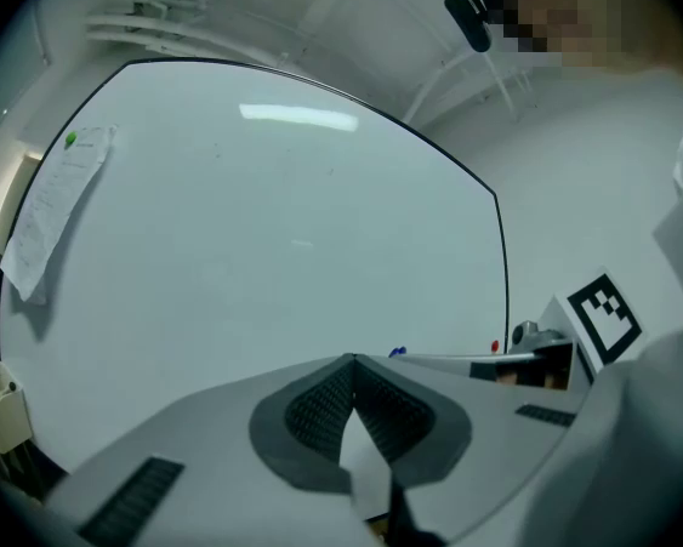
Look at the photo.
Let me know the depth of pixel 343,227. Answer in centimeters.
Around 25.7 cm.
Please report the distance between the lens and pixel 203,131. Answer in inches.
Around 7.8 in.
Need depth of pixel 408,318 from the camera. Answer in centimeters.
Around 27.4 cm.
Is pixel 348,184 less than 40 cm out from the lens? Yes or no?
Yes.
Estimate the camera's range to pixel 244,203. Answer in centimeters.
Around 21.2 cm.
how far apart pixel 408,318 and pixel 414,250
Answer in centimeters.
Around 11.5 cm.
